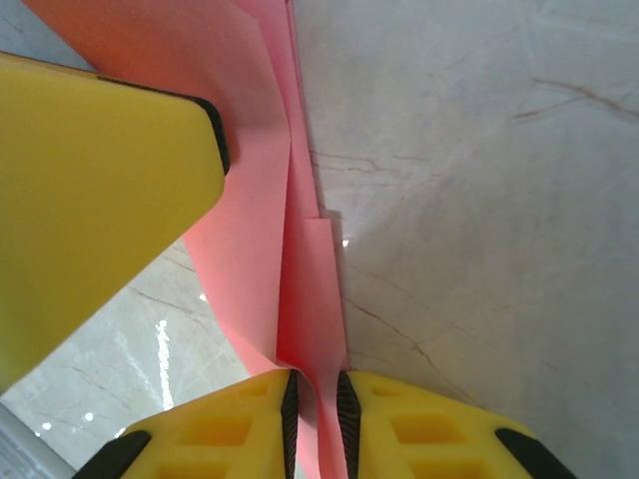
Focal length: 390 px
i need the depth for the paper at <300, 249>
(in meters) About 0.082m
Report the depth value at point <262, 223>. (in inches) About 3.3in
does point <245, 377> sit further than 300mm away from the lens No
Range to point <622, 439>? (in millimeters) About 65mm
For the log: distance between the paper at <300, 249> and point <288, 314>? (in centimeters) About 1.7cm
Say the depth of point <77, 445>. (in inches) About 8.0in
